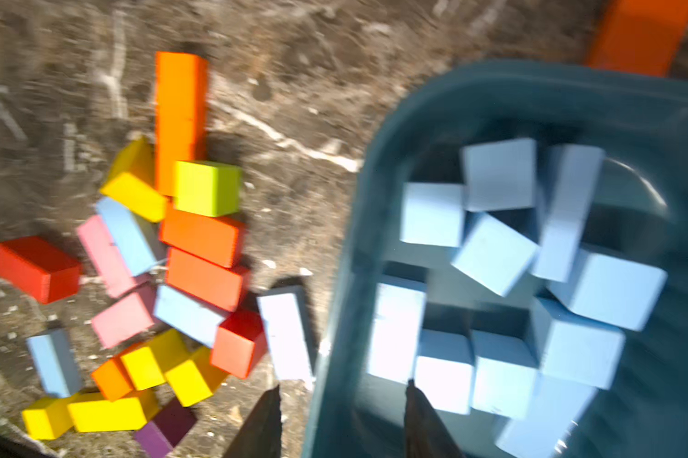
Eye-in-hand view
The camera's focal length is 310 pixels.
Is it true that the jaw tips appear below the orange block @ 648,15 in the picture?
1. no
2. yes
2
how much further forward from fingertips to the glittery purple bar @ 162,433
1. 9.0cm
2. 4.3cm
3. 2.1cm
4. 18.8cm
1
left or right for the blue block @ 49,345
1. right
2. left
2
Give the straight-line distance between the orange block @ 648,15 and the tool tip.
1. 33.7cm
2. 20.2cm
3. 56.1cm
2
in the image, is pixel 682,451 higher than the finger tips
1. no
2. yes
1
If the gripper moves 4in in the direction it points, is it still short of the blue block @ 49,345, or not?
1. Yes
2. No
1
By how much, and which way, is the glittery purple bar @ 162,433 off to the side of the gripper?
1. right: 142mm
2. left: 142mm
2
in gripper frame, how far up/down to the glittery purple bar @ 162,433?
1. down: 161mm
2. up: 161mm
1
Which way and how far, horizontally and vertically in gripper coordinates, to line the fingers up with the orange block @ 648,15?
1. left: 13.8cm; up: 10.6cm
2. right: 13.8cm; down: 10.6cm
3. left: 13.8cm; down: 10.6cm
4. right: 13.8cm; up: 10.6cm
4
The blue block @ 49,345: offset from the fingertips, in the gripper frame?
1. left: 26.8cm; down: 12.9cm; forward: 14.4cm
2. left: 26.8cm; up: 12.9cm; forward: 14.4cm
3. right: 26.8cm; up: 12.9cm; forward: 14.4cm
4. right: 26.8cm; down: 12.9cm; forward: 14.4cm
1
